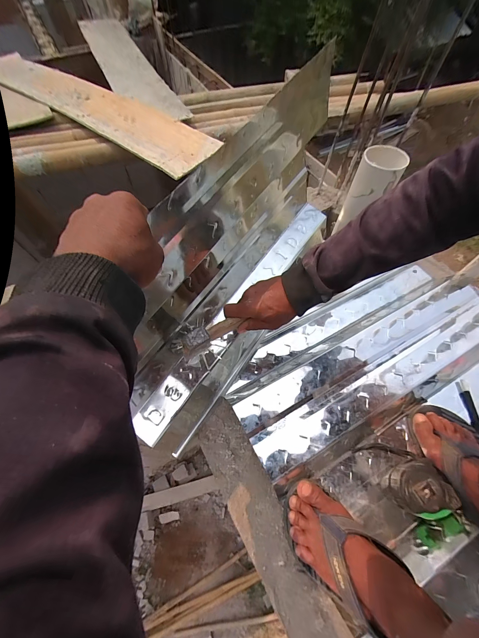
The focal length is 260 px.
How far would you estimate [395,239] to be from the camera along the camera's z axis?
12.05 inches

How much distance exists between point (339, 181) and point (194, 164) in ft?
1.509

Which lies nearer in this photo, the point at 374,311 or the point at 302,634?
the point at 302,634

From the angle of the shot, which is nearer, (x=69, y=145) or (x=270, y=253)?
(x=270, y=253)

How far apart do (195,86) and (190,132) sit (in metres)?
0.683

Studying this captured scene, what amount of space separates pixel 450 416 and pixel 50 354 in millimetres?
627

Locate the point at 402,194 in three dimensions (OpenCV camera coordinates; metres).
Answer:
(0.189, -0.145, 0.299)

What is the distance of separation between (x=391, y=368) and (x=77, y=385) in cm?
54.6

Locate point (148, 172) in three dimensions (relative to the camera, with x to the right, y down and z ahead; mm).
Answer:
(-312, -504, 888)

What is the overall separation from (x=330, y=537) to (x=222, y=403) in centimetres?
26.3

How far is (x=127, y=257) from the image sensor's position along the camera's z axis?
18.1cm

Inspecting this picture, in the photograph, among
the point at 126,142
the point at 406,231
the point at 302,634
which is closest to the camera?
the point at 406,231

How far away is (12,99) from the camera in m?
0.990

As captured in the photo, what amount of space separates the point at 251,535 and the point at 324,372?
29.8cm

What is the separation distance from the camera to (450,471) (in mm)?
416

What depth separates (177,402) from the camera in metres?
0.445

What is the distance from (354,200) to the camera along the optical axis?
1.615 ft

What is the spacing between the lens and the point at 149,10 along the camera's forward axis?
1.392 metres

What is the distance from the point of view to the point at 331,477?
457 mm

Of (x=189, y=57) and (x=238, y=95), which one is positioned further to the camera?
(x=189, y=57)

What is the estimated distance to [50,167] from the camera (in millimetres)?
847

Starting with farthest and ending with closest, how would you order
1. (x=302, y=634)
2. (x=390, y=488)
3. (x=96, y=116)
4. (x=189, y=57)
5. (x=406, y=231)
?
(x=189, y=57), (x=96, y=116), (x=390, y=488), (x=302, y=634), (x=406, y=231)

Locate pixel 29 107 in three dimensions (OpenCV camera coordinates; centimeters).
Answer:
(-77.6, -78.0, 95.2)
